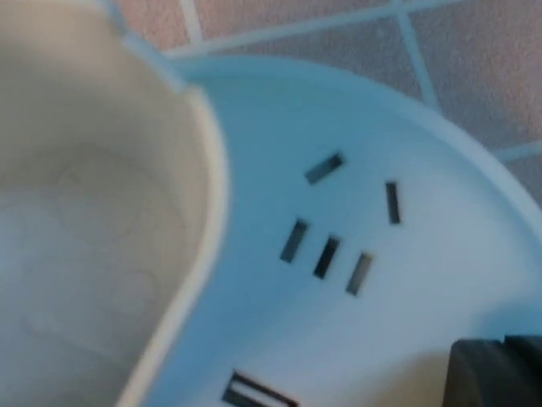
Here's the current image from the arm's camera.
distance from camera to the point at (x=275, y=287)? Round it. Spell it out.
twelve centimetres

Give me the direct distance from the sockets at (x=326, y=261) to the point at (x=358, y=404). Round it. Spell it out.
two centimetres

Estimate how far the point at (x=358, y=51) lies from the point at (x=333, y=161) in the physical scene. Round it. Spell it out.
four centimetres

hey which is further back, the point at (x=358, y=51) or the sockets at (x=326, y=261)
the point at (x=358, y=51)

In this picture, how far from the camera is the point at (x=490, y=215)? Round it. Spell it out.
twelve centimetres

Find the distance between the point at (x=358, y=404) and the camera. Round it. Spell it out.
twelve centimetres

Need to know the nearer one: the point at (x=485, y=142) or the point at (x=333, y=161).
the point at (x=333, y=161)

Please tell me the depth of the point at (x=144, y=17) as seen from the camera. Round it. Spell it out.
fourteen centimetres

